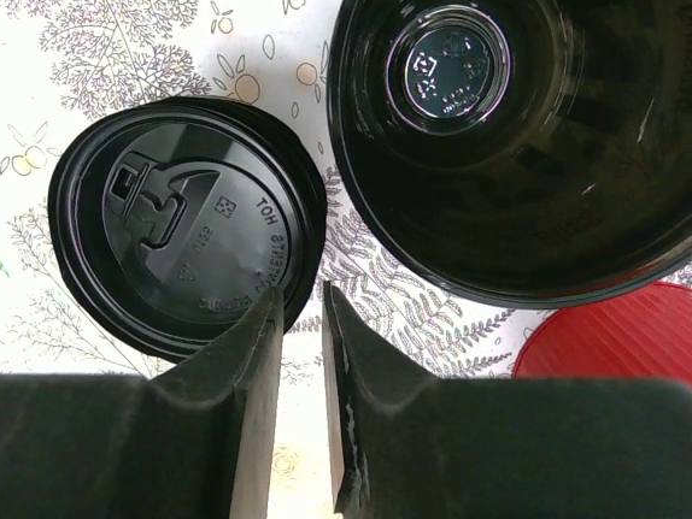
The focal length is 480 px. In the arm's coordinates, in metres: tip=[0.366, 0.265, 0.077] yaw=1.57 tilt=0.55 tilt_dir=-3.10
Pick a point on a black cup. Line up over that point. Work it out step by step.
Black cup: at (511, 76)
Where the gripper would land: (304, 276)
Error right in the image ≈ 0.073 m
Error up in the image ≈ 0.066 m
Image right, in the arm's axes = (cos(yaw), sin(yaw)) = (cos(1.57), sin(1.57)) = (0.001, 1.000)
Image up, in the arm's axes = (-sin(yaw), cos(yaw)) = (-1.000, 0.001)
Move = error right × image right + error up × image up = 0.073 × (0.001, 1.000) + 0.066 × (-1.000, 0.001) = (-0.066, 0.073) m
Target = tip + move = (0.366, 0.265) + (-0.066, 0.073) = (0.300, 0.338) m
Length of the move = √((-0.066)² + 0.073²) = 0.098 m
Lined up to begin with (within 0.02 m)? 0.098 ≥ 0.02, so no
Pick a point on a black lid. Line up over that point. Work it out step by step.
Black lid: at (187, 200)
Where the gripper would land: (304, 276)
Error right in the image ≈ -0.041 m
Error up in the image ≈ 0.025 m
Image right, in the arm's axes = (cos(yaw), sin(yaw)) = (cos(1.57), sin(1.57)) = (0.001, 1.000)
Image up, in the arm's axes = (-sin(yaw), cos(yaw)) = (-1.000, 0.001)
Move = error right × image right + error up × image up = -0.041 × (0.001, 1.000) + 0.025 × (-1.000, 0.001) = (-0.025, -0.041) m
Target = tip + move = (0.366, 0.265) + (-0.025, -0.041) = (0.341, 0.224) m
Length of the move = √((-0.025)² + (-0.041)²) = 0.048 m
Lined up to begin with (within 0.02 m)? 0.048 ≥ 0.02, so no
